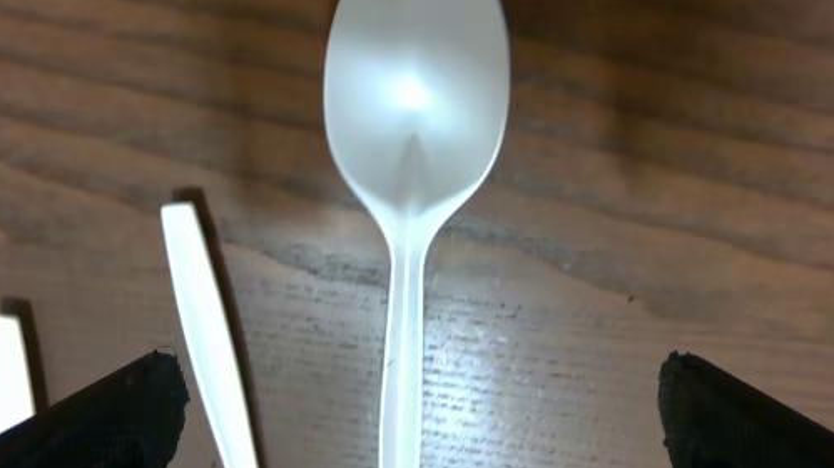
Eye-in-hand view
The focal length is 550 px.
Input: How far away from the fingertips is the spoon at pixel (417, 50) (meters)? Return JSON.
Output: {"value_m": 0.064}
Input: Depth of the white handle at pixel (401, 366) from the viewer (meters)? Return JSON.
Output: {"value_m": 0.141}
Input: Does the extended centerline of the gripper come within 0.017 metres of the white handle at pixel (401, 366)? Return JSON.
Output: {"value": false}
